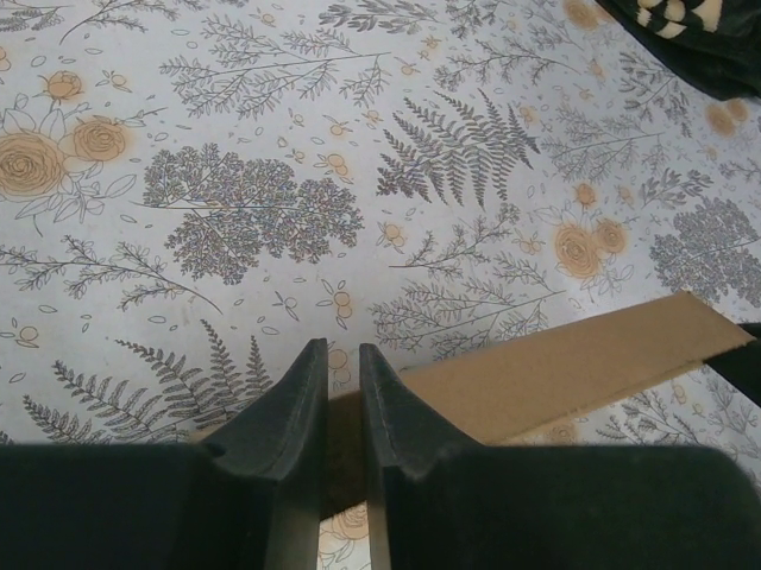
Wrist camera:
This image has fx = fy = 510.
How far the fingers are from the cardboard located at (552, 374), in cm? A rough figure will do.
Answer:
7cm
